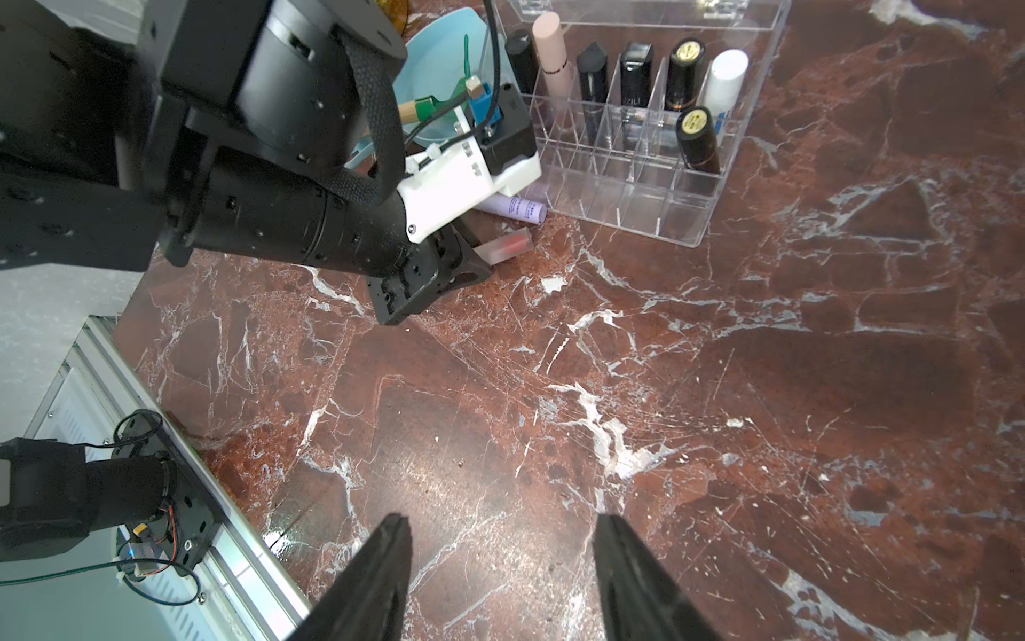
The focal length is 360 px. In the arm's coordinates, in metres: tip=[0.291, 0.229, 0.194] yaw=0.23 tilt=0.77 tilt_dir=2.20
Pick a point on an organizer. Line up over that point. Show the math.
Organizer: at (694, 239)
Going straight down, the gripper lands at: (590, 456)
Error right in the picture ≈ 0.083 m
Error up in the picture ≈ 0.148 m
Picture right, in the arm's axes = (cos(yaw), sin(yaw)) = (cos(0.23), sin(0.23)) = (0.974, 0.228)
Picture up, in the arm's axes = (-sin(yaw), cos(yaw)) = (-0.228, 0.974)
Move = error right · picture right + error up · picture up = 0.083 · (0.974, 0.228) + 0.148 · (-0.228, 0.974) = (0.047, 0.163) m
New position = tip + move = (0.291, 0.229) + (0.047, 0.163) = (0.338, 0.392) m
Distance to move = √(0.047² + 0.163²) = 0.170 m
Lined up already (within 0.02 m)? 0.170 ≥ 0.02, so no
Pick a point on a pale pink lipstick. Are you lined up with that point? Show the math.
Pale pink lipstick: at (551, 49)
Going straight down, the gripper lands at: (590, 456)
Error right in the picture ≈ -0.003 m
Error up in the picture ≈ 0.250 m
Picture right, in the arm's axes = (cos(yaw), sin(yaw)) = (cos(0.23), sin(0.23)) = (0.974, 0.228)
Picture up, in the arm's axes = (-sin(yaw), cos(yaw)) = (-0.228, 0.974)
Move = error right · picture right + error up · picture up = -0.003 · (0.974, 0.228) + 0.250 · (-0.228, 0.974) = (-0.060, 0.243) m
New position = tip + move = (0.291, 0.229) + (-0.060, 0.243) = (0.231, 0.472) m
Distance to move = √((-0.060)² + 0.243²) = 0.250 m
Lined up (within 0.02 m)? 0.250 ≥ 0.02, so no
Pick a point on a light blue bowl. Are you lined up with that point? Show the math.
Light blue bowl: at (428, 66)
Going straight down, the gripper lands at: (590, 456)
Error right in the picture ≈ -0.155 m
Error up in the picture ≈ 0.370 m
Picture right, in the arm's axes = (cos(yaw), sin(yaw)) = (cos(0.23), sin(0.23)) = (0.974, 0.228)
Picture up, in the arm's axes = (-sin(yaw), cos(yaw)) = (-0.228, 0.974)
Move = error right · picture right + error up · picture up = -0.155 · (0.974, 0.228) + 0.370 · (-0.228, 0.974) = (-0.235, 0.325) m
New position = tip + move = (0.291, 0.229) + (-0.235, 0.325) = (0.056, 0.554) m
Distance to move = √((-0.235)² + 0.325²) = 0.401 m
Lined up (within 0.02 m)? 0.401 ≥ 0.02, so no
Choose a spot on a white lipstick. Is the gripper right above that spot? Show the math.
White lipstick: at (726, 77)
Going straight down, the gripper lands at: (590, 456)
Error right in the picture ≈ 0.098 m
Error up in the picture ≈ 0.211 m
Picture right, in the arm's axes = (cos(yaw), sin(yaw)) = (cos(0.23), sin(0.23)) = (0.974, 0.228)
Picture up, in the arm's axes = (-sin(yaw), cos(yaw)) = (-0.228, 0.974)
Move = error right · picture right + error up · picture up = 0.098 · (0.974, 0.228) + 0.211 · (-0.228, 0.974) = (0.047, 0.228) m
New position = tip + move = (0.291, 0.229) + (0.047, 0.228) = (0.338, 0.457) m
Distance to move = √(0.047² + 0.228²) = 0.233 m
Lined up (within 0.02 m)? 0.233 ≥ 0.02, so no
